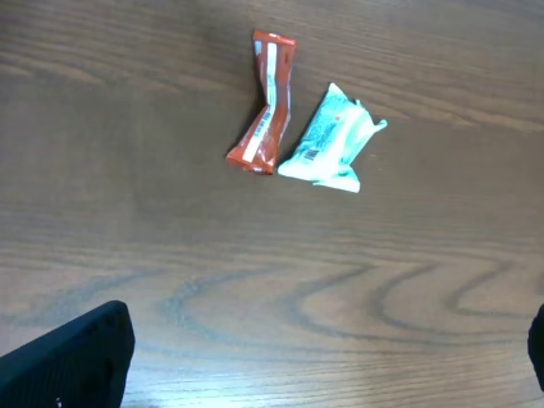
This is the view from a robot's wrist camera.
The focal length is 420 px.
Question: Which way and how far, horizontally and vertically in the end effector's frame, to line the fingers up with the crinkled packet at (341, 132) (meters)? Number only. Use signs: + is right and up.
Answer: 0.010, -0.080

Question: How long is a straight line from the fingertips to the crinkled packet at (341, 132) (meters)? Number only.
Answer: 0.360

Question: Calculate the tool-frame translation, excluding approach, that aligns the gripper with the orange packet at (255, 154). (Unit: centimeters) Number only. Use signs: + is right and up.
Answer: -7.9, -9.5

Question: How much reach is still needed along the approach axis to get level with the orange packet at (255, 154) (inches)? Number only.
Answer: 12.9

